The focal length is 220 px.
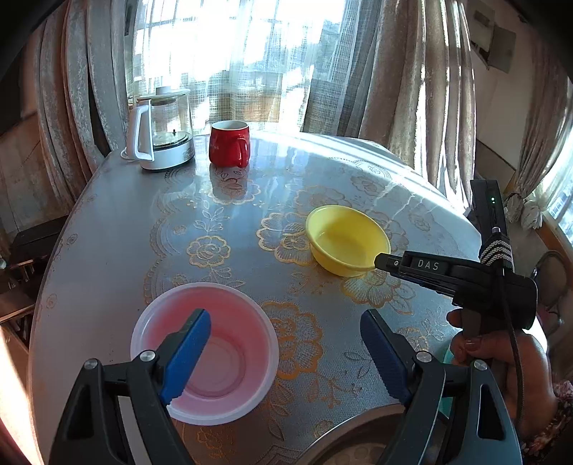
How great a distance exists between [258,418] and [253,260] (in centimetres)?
18.1

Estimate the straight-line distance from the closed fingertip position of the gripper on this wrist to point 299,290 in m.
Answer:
0.123

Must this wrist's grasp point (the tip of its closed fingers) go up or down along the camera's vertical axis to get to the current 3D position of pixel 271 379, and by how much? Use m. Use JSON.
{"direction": "down", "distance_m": 0.056}

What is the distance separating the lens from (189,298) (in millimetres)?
174

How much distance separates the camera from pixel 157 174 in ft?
1.253

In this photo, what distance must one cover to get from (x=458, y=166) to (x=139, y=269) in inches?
61.02

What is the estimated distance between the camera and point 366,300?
253mm

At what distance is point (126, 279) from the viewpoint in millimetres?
218

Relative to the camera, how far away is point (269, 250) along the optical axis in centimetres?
28.6

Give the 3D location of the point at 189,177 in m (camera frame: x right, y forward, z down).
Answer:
(-0.185, 0.386, -0.141)

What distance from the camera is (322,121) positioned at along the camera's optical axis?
0.890m

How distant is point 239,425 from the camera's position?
142 millimetres

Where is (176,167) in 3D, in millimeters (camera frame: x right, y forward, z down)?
(-231, 408, -176)

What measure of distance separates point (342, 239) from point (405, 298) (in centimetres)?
12.6

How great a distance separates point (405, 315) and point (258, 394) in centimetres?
21.0

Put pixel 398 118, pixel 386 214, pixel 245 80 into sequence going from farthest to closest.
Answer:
pixel 398 118, pixel 245 80, pixel 386 214

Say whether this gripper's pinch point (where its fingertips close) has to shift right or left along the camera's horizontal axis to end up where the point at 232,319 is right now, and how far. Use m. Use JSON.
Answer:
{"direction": "left", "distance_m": 0.045}

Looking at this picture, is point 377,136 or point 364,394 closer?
point 364,394

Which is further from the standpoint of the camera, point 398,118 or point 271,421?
point 398,118

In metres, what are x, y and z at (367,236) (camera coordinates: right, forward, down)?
(0.118, 0.297, -0.019)

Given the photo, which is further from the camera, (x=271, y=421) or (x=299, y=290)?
(x=299, y=290)

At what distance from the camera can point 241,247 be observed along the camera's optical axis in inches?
11.16

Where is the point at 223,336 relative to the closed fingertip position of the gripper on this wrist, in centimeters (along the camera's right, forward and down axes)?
(-5.9, 6.4, 4.9)

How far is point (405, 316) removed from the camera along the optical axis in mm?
243

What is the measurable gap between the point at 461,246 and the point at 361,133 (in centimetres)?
72.9

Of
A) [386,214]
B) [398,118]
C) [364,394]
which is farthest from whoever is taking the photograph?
[398,118]

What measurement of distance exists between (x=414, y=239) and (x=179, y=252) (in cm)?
39.0
